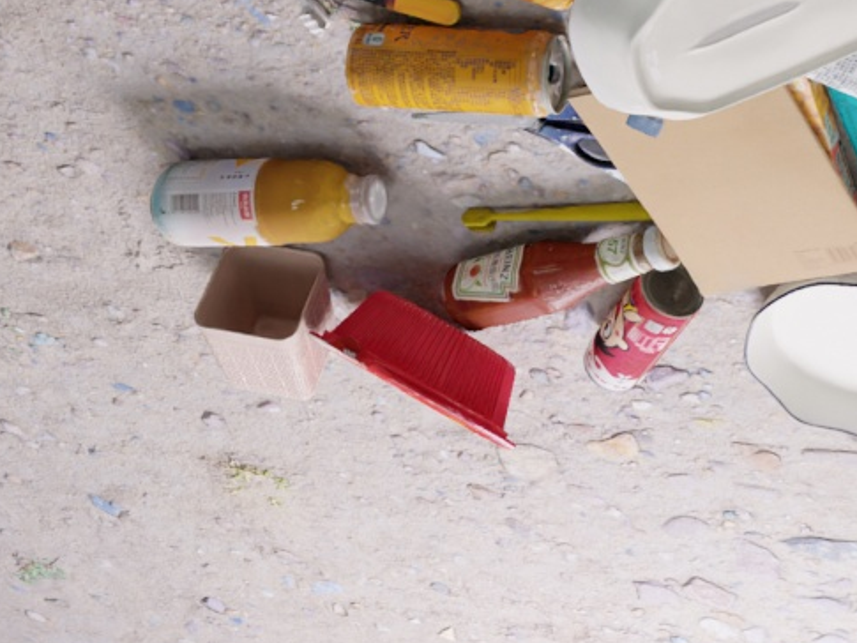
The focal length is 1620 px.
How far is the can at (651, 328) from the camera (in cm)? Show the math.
Opposite edges: (686, 270), (594, 380)
True size ≈ 11.3 cm
Size in the image = √((686 - 594)² + (380 - 270)²) = 143 px
Distance from the camera = focal length · true size / size in the image = 1620 · 11.3 / 143 = 128.0 cm
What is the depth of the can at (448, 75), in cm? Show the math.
Opposite edges: (344, 66), (581, 81)
True size ≈ 16.1 cm
Size in the image = √((581 - 344)² + (81 - 66)²) = 237 px
Distance from the camera = focal length · true size / size in the image = 1620 · 16.1 / 237 = 110.1 cm
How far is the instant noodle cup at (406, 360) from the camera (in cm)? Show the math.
Opposite edges: (321, 335), (512, 444)
True size ≈ 18.0 cm
Size in the image = √((512 - 321)² + (444 - 335)²) = 220 px
Distance from the camera = focal length · true size / size in the image = 1620 · 18.0 / 220 = 132.5 cm
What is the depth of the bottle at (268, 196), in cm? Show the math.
Opposite edges: (149, 205), (386, 199)
True size ≈ 18.3 cm
Size in the image = √((386 - 149)² + (205 - 199)²) = 237 px
Distance from the camera = focal length · true size / size in the image = 1620 · 18.3 / 237 = 125.1 cm
